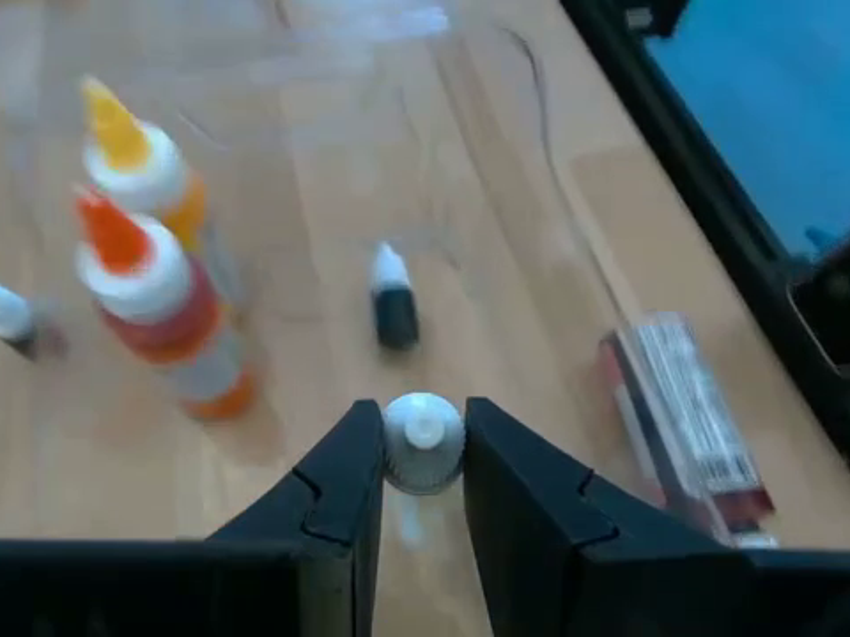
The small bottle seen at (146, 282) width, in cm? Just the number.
3.2
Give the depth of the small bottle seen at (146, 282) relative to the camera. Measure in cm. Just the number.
15.9
